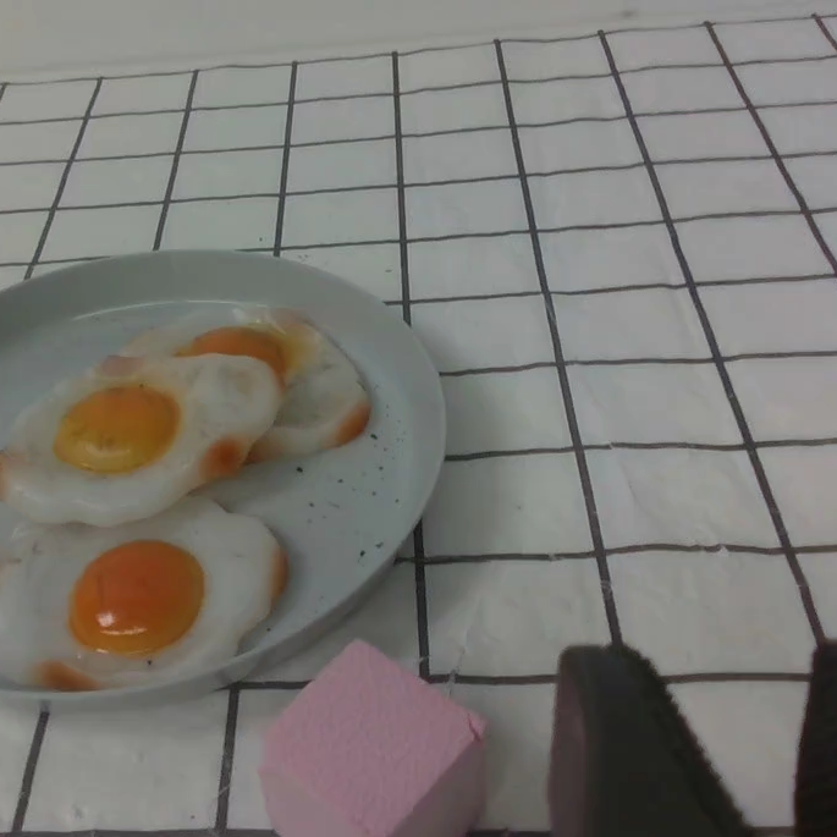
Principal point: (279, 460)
Estimate the camera-relative 3D coordinates of the eggs. Units: centimeters. Axes: x right, y down, z forward. Answer: -4.6, -0.8, 32.5
